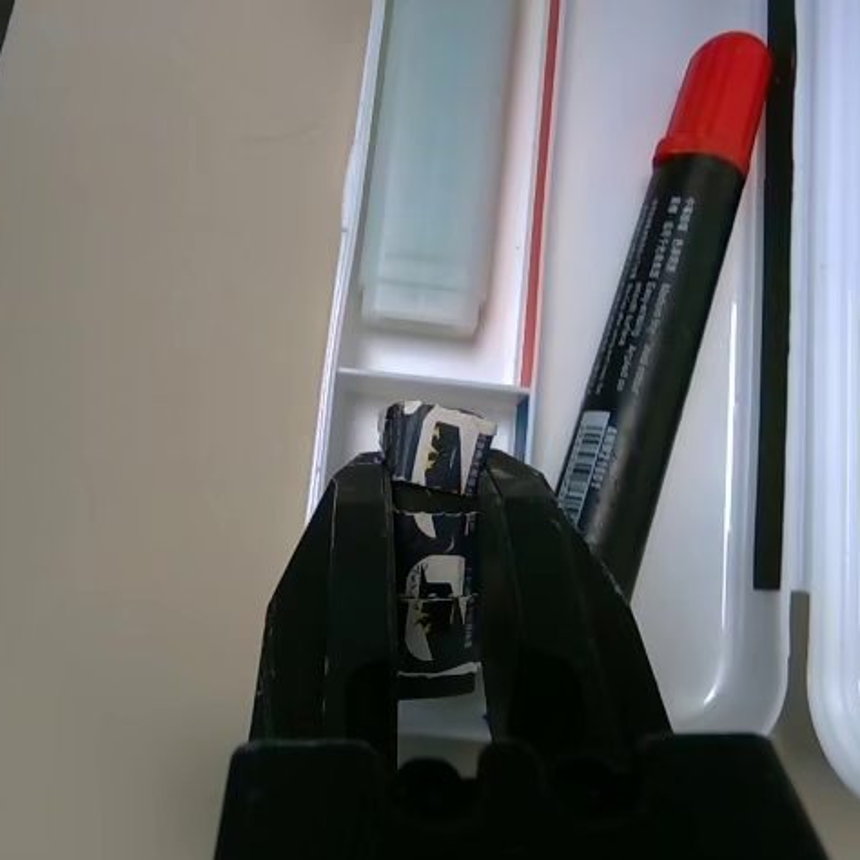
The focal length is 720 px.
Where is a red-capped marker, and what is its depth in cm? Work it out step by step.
Pixel: (645, 363)
Endpoints: (618, 295), (707, 319)
Span in pixels = sqrt((707 - 618)^2 + (319 - 295)^2) = 92 px
Physical span ≈ 1.7 cm
Depth = focal length * physical span / span in pixels = 720 * 1.7 / 92 = 13.3 cm
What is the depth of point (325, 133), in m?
0.153
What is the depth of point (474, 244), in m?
0.143
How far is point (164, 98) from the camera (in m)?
0.154
